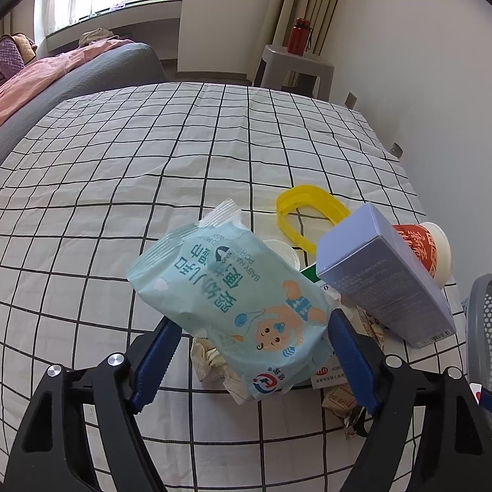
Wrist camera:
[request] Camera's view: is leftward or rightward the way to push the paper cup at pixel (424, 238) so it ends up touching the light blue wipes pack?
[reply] leftward
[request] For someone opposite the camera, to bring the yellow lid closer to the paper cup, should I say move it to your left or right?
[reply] left
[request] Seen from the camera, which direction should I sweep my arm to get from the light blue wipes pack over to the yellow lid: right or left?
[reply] right
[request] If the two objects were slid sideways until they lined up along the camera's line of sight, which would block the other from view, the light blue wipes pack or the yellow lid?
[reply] the light blue wipes pack
